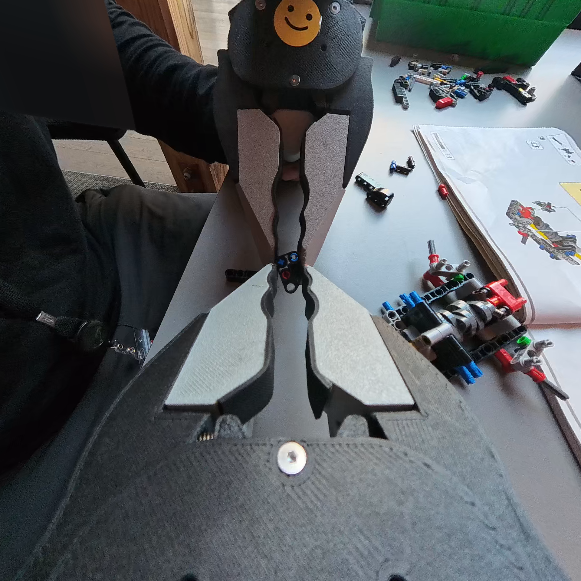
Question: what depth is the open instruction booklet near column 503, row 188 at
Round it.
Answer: about 25 centimetres

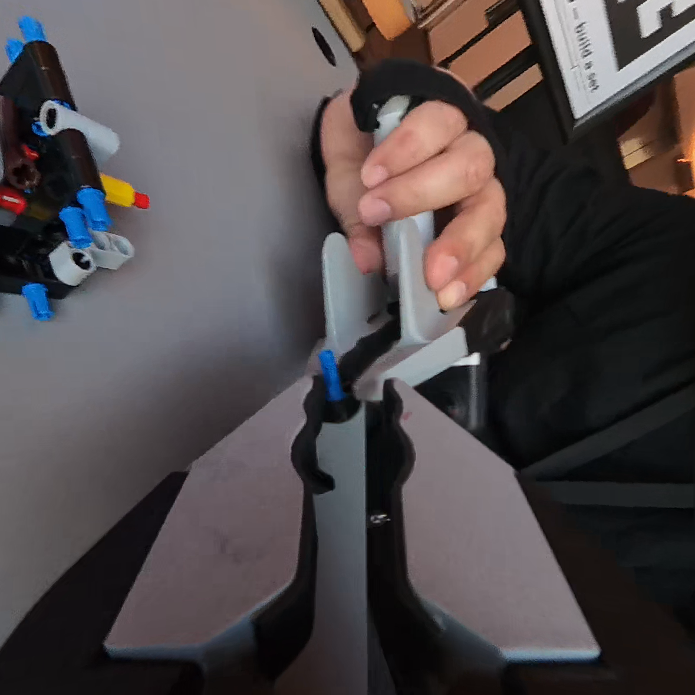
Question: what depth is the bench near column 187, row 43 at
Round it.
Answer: about 28 centimetres

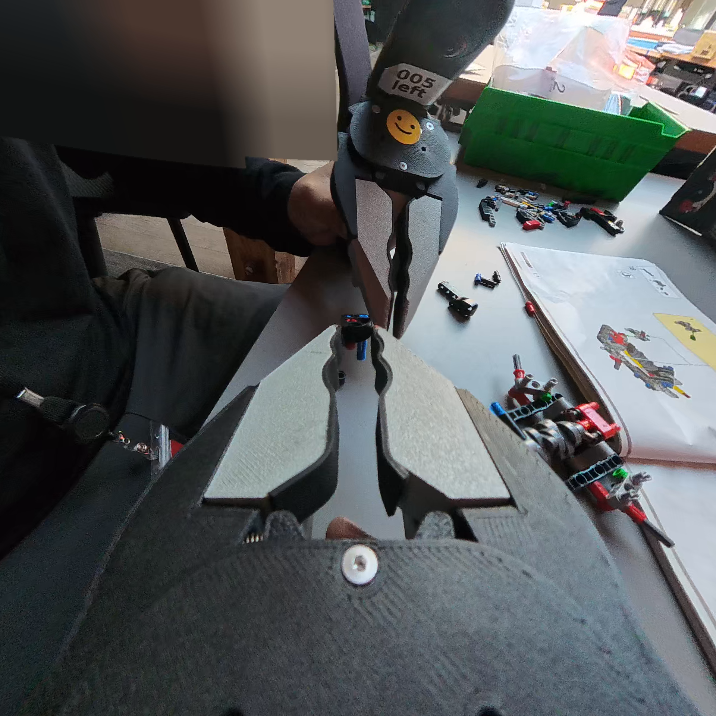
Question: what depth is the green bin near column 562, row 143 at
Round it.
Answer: about 46 centimetres

